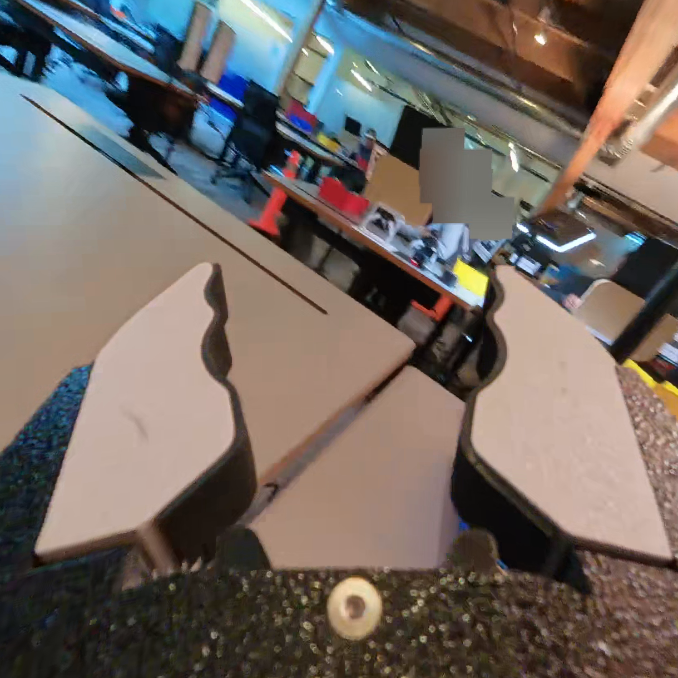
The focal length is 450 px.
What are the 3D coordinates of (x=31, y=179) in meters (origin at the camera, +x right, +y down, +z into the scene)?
(-0.470, -0.249, 0.691)

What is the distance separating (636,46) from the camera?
350.0 centimetres

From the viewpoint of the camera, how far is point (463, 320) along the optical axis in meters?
2.17

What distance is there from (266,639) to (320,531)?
0.44m

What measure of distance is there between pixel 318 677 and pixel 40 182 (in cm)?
84.6

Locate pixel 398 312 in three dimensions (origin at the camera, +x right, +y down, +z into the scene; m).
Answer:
(0.327, -0.156, 2.397)

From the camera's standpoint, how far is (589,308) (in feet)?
5.90

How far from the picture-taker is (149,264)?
0.65m

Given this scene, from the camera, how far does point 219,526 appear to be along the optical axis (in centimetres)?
7.4

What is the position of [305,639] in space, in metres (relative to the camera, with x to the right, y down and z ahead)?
(-0.003, 0.031, 0.050)

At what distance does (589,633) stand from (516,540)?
20 mm

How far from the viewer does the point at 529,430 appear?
7.5 cm

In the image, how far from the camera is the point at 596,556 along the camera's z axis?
0.195 feet

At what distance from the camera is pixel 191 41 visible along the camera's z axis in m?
2.23

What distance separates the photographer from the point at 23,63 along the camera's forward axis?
311.2cm

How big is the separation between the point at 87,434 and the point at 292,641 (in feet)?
0.16
